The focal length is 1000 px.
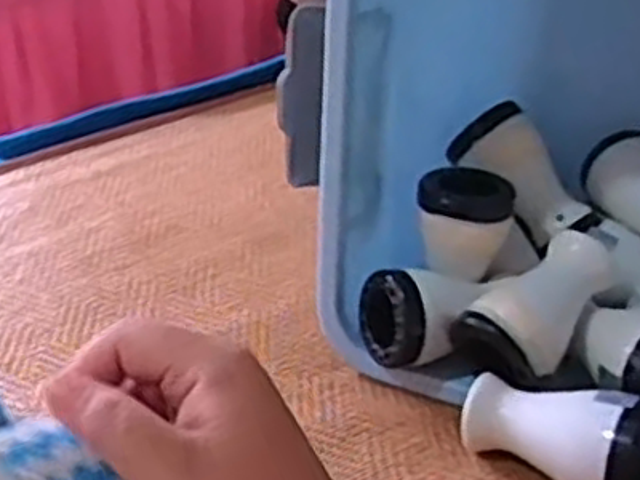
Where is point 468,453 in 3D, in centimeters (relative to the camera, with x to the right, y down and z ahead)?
(8.1, 11.8, 56.0)

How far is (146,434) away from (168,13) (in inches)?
47.22

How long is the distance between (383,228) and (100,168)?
276 millimetres

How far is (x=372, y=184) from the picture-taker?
621mm

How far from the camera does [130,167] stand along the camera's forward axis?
0.807 metres

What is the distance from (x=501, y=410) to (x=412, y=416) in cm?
6.5

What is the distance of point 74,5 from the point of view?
1.341m

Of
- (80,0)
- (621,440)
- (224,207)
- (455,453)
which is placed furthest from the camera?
(80,0)

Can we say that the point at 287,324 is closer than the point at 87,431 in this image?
No

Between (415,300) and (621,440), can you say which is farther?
(415,300)

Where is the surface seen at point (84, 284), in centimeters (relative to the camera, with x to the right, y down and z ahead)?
(-16.2, 3.0, 67.5)

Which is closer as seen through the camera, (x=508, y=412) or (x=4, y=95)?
(x=508, y=412)

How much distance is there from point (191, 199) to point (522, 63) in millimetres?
264

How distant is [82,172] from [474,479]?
417 millimetres

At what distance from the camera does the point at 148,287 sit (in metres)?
0.678

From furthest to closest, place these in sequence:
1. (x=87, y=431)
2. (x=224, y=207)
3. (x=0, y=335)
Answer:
(x=224, y=207) > (x=0, y=335) > (x=87, y=431)

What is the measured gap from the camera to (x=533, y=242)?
0.674 m

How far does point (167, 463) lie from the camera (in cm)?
33.5

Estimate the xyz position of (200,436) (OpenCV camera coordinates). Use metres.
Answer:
(-0.041, 0.067, 0.339)

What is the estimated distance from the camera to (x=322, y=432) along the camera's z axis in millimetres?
574

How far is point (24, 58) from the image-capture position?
1.341m

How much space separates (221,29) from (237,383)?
1210 millimetres

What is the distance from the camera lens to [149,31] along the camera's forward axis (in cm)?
144.3
